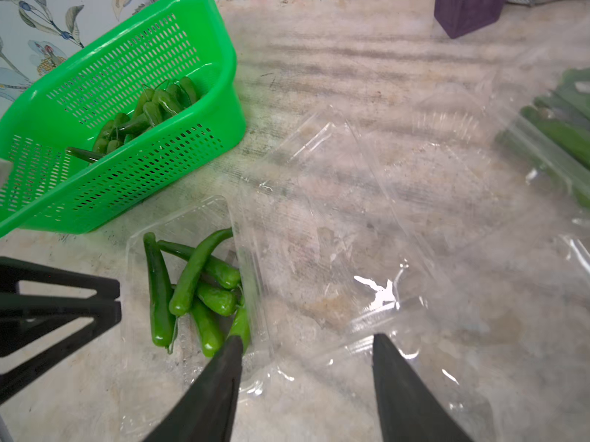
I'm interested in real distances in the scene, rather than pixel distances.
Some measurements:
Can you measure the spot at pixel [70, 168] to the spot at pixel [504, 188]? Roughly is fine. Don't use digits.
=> Twenty-four inches.
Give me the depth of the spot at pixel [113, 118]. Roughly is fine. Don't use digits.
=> Eighteen inches.
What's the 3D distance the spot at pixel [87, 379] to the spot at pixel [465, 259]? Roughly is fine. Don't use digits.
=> Seventeen inches.
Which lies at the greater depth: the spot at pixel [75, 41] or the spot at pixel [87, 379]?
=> The spot at pixel [75, 41].
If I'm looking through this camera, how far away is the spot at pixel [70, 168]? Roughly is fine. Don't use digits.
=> Seventeen inches.
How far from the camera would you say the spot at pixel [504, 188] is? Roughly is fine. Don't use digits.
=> Nine inches.
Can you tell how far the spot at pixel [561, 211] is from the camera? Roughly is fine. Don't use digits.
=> Eight inches.
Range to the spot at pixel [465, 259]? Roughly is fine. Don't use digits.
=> Eight inches.
